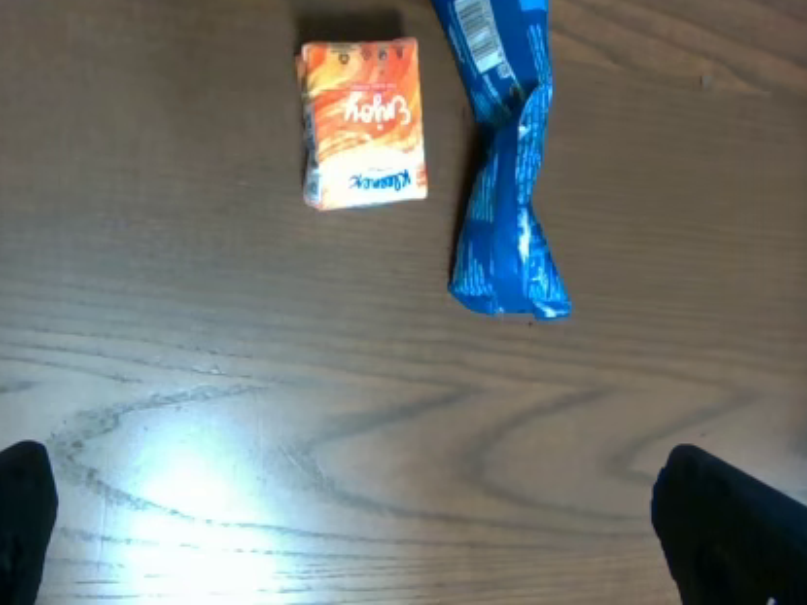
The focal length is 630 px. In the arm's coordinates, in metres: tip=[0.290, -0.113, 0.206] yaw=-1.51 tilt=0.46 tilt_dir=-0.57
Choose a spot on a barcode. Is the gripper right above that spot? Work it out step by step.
Barcode: at (473, 10)
Going straight down, the gripper lands at: (222, 286)
Gap right in the image: about 0.112 m
Gap up in the image: about 0.130 m
Image right, in the arm's axes = (cos(yaw), sin(yaw)) = (cos(-1.51), sin(-1.51)) = (0.061, -0.998)
Image up, in the arm's axes = (-sin(yaw), cos(yaw)) = (0.998, 0.061)
Move = gap right * image right + gap up * image up = 0.112 * (0.061, -0.998) + 0.130 * (0.998, 0.061) = (0.137, -0.104) m
Target = tip + move = (0.290, -0.113) + (0.137, -0.104) = (0.427, -0.217) m
Length of the move = sqrt(0.137^2 + (-0.104)^2) = 0.172 m
Lined up (within 0.02 m)? 0.172 >= 0.02, so no
